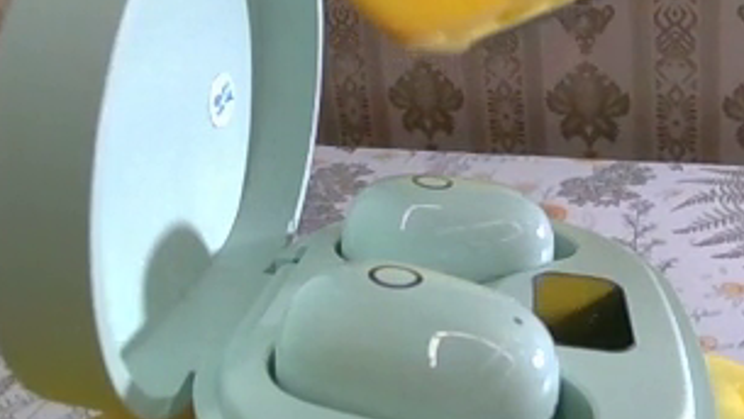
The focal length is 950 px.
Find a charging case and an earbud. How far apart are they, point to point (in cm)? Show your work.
Charging case: pixel (157, 59), depth ~ 7.6 cm
Earbud: pixel (423, 352), depth ~ 6.5 cm
Offset across the image ~ 3.0 cm
Depth offset = 7.6 - 6.5 = 1.1 cm
Straight-line distance = sqrt(offset across the image**2 + depth offset**2) = sqrt(3.0**2 + 1.1**2) = 3.2 cm
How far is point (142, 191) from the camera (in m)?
0.079
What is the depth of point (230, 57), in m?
0.094
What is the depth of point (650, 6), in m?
0.729
